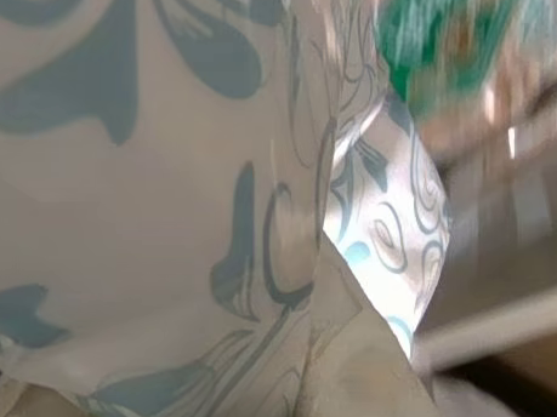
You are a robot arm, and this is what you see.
what depth is the surface at <465, 186> at
[A] 44.5 centimeters
[B] 77.3 centimeters
[A] 44.5 centimeters
what depth is the surface at <492, 176> at
[A] 11.3 centimeters
[B] 43.6 centimeters
[C] 22.1 centimeters
[D] 5.7 centimeters
[B] 43.6 centimeters
what depth is the surface at <538, 125> at
[A] 41.2 centimeters
[B] 27.8 centimeters
[A] 41.2 centimeters
what depth is the surface at <498, 300> at
[A] 21.5 centimeters
[B] 11.1 centimeters
[C] 5.8 centimeters
[D] 41.5 centimeters
[D] 41.5 centimeters
what depth is the surface at <526, 253> at
[A] 41.6 centimeters
[B] 19.5 centimeters
[A] 41.6 centimeters
what depth is the surface at <469, 127> at
[A] 40.8 centimeters
[B] 80.7 centimeters
[C] 20.6 centimeters
[A] 40.8 centimeters
